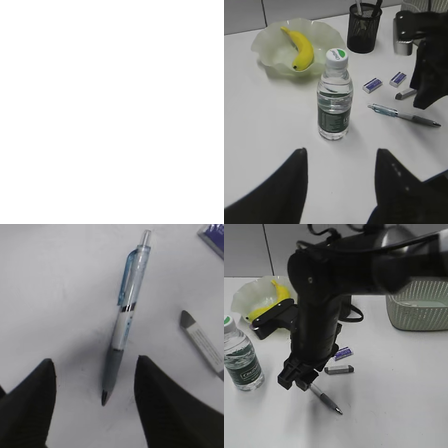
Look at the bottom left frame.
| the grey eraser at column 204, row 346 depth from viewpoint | 186 mm. |
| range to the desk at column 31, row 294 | 175 mm. |
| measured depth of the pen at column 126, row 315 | 173 mm. |
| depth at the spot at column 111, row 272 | 171 mm. |
